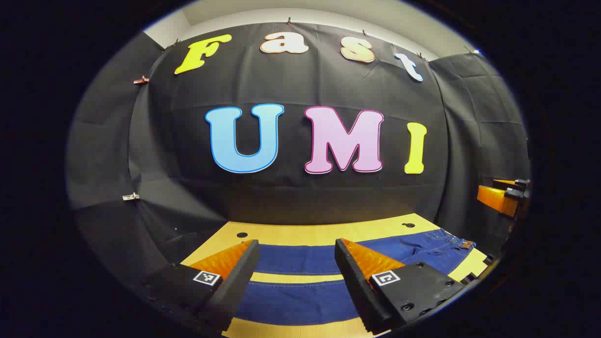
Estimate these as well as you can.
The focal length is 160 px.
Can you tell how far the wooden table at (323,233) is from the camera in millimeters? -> 668 millimeters.
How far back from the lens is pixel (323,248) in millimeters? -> 537 millimeters.
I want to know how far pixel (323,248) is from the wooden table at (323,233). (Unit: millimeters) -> 132 millimeters.
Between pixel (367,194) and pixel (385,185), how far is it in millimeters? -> 117 millimeters.
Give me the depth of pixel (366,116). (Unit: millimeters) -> 663 millimeters.
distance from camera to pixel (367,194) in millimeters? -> 737 millimeters.
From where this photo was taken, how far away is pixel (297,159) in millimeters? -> 689 millimeters.
